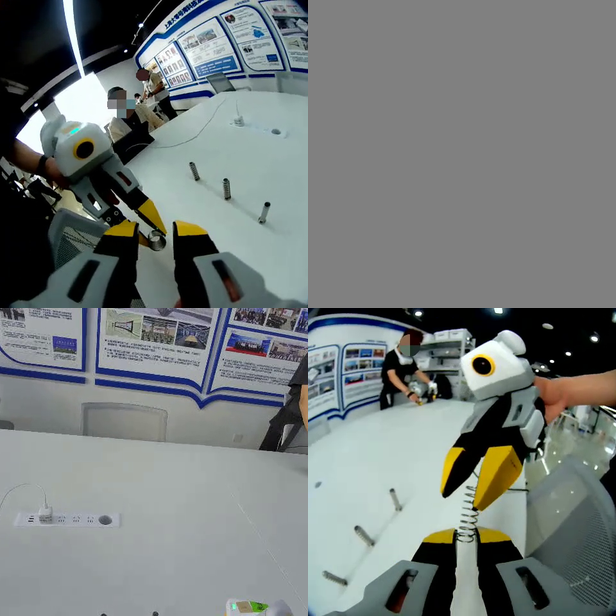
Q: What depth would a depth sensor at the camera report for the point at (377, 386) in inches? No need to be exact.
A: 72 inches
Q: How far away from the viewer does the point at (568, 389) sit in inches? No need to be exact.
A: 6 inches
Q: the point at (377, 396) further from lens than the point at (410, 470)
Answer yes or no.
A: yes
Q: Length of the straight line joining the point at (362, 389) and the point at (568, 389) in inches? No need to be exact.
A: 101 inches
Q: Give me the direct distance from the point at (377, 386) to the point at (410, 470). Answer in inches. No need to be exact.
A: 97 inches
Q: Can you tell how far the point at (375, 550) is from the camera in inches? No need to be exact.
A: 7 inches
